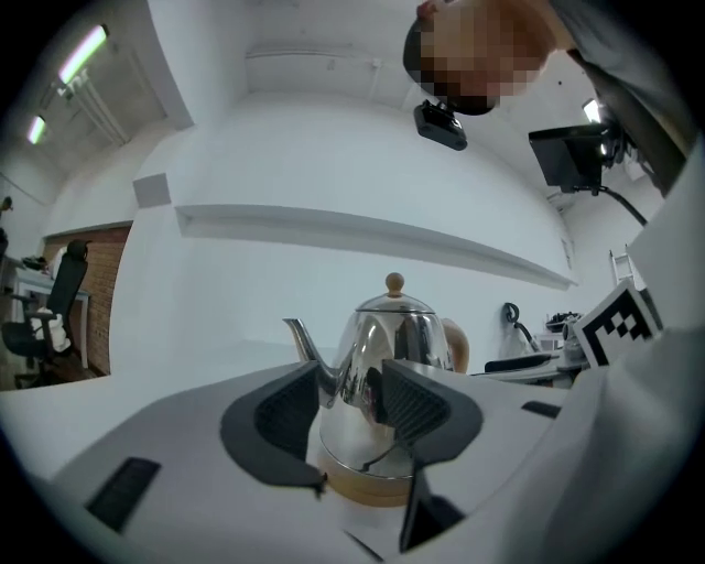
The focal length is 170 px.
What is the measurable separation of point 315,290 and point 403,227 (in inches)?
25.14

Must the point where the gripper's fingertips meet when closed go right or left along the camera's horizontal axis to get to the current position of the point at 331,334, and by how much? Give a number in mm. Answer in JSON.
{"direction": "left", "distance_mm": 133}

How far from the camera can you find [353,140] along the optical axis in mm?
1016

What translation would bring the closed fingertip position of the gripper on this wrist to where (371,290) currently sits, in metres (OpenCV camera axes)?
(0.095, 0.000, 0.854)

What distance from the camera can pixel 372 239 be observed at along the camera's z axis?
1030mm

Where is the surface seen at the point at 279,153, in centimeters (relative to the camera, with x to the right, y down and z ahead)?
(-48.7, -83.2, 87.4)

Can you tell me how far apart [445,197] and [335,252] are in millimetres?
906

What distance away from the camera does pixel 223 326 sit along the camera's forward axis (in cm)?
76.1

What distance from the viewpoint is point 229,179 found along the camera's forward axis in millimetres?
775

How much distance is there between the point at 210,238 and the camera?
833mm

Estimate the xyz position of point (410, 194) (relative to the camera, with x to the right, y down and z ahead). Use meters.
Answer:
(0.369, -0.570, 0.991)

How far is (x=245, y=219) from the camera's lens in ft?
2.924

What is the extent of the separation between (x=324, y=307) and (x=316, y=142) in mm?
1119

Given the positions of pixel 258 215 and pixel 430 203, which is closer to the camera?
pixel 258 215

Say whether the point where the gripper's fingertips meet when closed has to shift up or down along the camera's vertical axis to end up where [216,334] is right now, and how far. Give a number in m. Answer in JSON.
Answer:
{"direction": "down", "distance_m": 0.242}

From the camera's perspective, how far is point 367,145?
1.028 metres

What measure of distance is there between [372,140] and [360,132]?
0.124 metres

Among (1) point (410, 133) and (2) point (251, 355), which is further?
(1) point (410, 133)

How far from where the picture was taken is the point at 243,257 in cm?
85.7

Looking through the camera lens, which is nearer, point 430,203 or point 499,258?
point 430,203

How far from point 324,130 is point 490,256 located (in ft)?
5.543

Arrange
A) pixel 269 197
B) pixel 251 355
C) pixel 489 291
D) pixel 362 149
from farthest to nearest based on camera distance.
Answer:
pixel 489 291 → pixel 362 149 → pixel 269 197 → pixel 251 355

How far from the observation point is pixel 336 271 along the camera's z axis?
94.5 centimetres

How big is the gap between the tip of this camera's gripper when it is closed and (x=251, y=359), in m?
0.727

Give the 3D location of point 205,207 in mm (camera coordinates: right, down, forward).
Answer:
(-878, -435, 742)

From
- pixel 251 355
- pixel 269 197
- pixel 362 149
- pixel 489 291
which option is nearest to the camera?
pixel 251 355

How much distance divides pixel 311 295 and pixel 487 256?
1.438 meters
